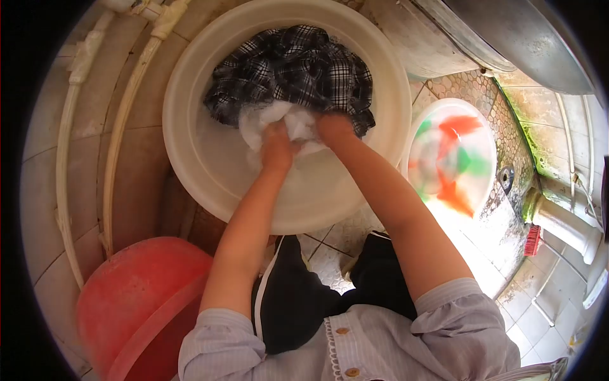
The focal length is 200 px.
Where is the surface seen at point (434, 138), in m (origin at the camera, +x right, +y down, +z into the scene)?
(0.369, -0.202, 0.528)

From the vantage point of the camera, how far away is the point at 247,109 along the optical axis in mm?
366

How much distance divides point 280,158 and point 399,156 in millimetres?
236

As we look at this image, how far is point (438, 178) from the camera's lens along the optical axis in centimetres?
57.1

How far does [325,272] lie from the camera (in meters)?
0.666

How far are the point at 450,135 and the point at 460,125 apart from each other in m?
0.055

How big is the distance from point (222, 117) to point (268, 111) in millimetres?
104

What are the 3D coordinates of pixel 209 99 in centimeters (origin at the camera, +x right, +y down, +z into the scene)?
(-24.7, -22.6, 34.2)

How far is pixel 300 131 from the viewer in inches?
16.37

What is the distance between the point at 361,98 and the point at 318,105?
93 mm

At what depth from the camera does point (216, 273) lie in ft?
0.706

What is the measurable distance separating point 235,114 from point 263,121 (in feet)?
0.220

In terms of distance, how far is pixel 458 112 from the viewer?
42.4 cm

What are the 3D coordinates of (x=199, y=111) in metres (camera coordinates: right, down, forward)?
(-0.267, -0.197, 0.339)

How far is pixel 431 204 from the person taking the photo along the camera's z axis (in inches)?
23.11

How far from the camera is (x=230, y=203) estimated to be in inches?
14.94

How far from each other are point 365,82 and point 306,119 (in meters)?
0.156

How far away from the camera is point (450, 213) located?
58.7 centimetres
